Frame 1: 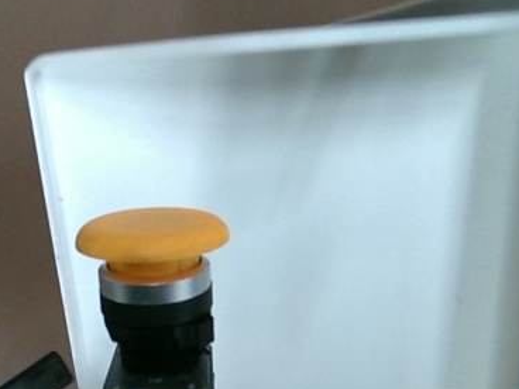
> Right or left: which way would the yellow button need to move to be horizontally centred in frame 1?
Right.
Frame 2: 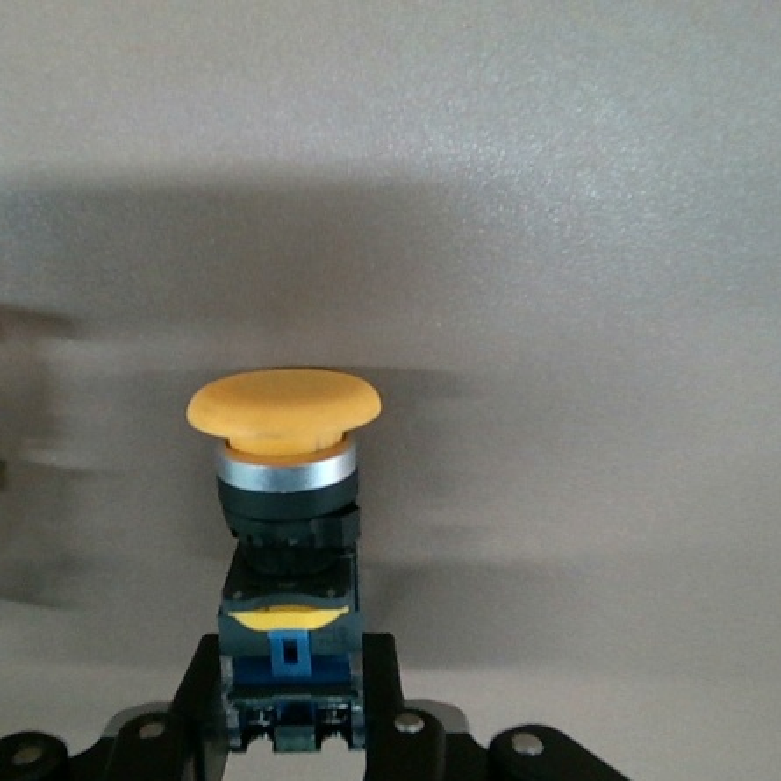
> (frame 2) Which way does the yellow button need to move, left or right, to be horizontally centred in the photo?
Right.
